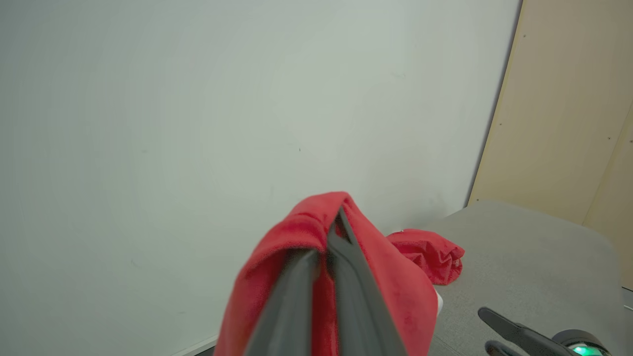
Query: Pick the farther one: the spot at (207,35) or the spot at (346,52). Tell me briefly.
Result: The spot at (346,52), by depth.
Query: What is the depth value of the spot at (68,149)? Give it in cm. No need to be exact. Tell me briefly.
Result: 38 cm.
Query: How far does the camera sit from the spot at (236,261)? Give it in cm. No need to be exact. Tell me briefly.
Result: Close to 65 cm.
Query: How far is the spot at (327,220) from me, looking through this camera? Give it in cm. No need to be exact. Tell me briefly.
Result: Maybe 9 cm.
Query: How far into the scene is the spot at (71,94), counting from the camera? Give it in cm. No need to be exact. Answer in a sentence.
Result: The camera is 37 cm from the spot at (71,94).
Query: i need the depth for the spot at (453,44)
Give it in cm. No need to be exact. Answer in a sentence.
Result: I'd estimate 101 cm.
